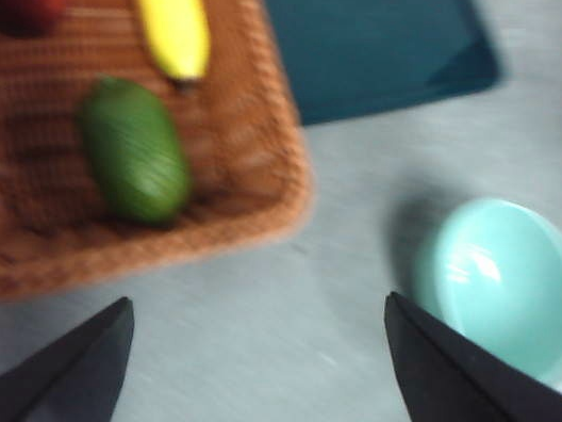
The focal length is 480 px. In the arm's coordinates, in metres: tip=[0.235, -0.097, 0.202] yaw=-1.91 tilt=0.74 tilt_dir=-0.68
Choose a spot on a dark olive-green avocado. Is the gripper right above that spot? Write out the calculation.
Dark olive-green avocado: at (136, 157)
Where the gripper would land: (171, 339)
Offset right in the picture: about -0.031 m
Offset up in the picture: about 0.089 m
Picture right, in the arm's axes = (cos(yaw), sin(yaw)) = (cos(-1.91), sin(-1.91)) = (-0.333, -0.943)
Picture up, in the arm's axes = (-sin(yaw), cos(yaw)) = (0.943, -0.333)
Move = offset right * picture right + offset up * picture up = -0.031 * (-0.333, -0.943) + 0.089 * (0.943, -0.333) = (0.094, 0.000) m
Target = tip + move = (0.235, -0.097) + (0.094, 0.000) = (0.329, -0.097) m
Distance to move = sqrt(0.094^2 + 0.000^2) = 0.094 m
Lined up (within 0.02 m)? 0.094 >= 0.02, so no
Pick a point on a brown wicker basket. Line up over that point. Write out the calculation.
Brown wicker basket: at (13, 223)
Where the gripper would land: (171, 339)
Offset right in the picture: about -0.093 m
Offset up in the picture: about 0.062 m
Picture right, in the arm's axes = (cos(yaw), sin(yaw)) = (cos(-1.91), sin(-1.91)) = (-0.333, -0.943)
Picture up, in the arm's axes = (-sin(yaw), cos(yaw)) = (0.943, -0.333)
Move = offset right * picture right + offset up * picture up = -0.093 * (-0.333, -0.943) + 0.062 * (0.943, -0.333) = (0.089, 0.067) m
Target = tip + move = (0.235, -0.097) + (0.089, 0.067) = (0.324, -0.030) m
Distance to move = sqrt(0.089^2 + 0.067^2) = 0.111 m
Already lined up (within 0.02 m)? 0.111 >= 0.02, so no
